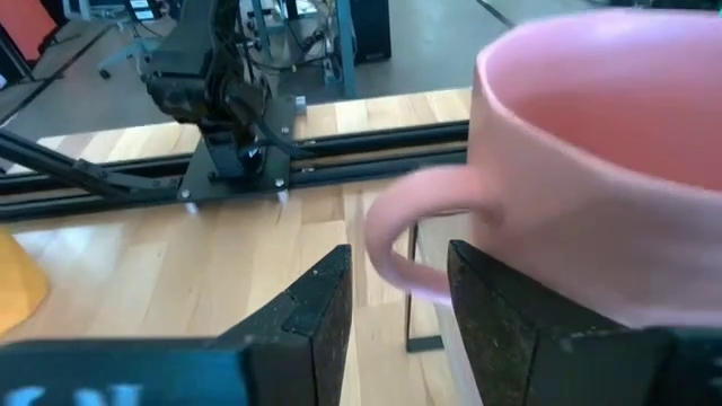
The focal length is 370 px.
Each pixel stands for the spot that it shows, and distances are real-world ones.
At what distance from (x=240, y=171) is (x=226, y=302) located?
15.1 centimetres

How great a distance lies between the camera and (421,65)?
238.1 centimetres

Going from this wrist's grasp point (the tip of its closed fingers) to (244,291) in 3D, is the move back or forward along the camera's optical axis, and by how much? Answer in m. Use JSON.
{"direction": "forward", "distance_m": 0.225}

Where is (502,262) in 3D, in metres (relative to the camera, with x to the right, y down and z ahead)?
(0.035, 0.015, 0.091)

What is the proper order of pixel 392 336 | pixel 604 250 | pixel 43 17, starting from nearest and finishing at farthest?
pixel 604 250, pixel 392 336, pixel 43 17

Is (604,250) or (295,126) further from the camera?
(295,126)

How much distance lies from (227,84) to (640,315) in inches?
13.67

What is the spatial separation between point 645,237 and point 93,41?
164.11 inches

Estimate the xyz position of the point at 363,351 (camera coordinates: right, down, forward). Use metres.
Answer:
(0.001, 0.116, 0.286)

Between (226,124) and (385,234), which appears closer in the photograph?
(385,234)

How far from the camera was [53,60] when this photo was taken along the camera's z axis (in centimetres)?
293.6

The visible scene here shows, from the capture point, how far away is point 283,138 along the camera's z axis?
46.5 cm

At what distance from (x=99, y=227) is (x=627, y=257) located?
484 mm

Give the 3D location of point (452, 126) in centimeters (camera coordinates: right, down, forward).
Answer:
(11.4, -9.5, 46.1)

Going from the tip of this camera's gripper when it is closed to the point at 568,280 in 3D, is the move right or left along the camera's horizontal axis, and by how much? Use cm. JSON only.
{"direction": "right", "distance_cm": 3.3}

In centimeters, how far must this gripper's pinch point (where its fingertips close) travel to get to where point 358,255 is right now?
24.5

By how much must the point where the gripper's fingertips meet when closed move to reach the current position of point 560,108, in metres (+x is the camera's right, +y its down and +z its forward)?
(0.051, -0.048, 0.004)

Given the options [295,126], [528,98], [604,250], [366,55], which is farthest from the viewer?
[366,55]

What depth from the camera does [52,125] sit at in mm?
2222

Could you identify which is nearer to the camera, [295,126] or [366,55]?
[295,126]

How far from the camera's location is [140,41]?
2894 mm

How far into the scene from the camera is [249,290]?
335 millimetres

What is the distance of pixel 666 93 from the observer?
4.30 inches

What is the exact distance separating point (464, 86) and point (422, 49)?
23.20 inches

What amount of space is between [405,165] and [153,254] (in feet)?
0.932

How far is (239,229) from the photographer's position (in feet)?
1.279

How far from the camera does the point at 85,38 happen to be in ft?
10.562
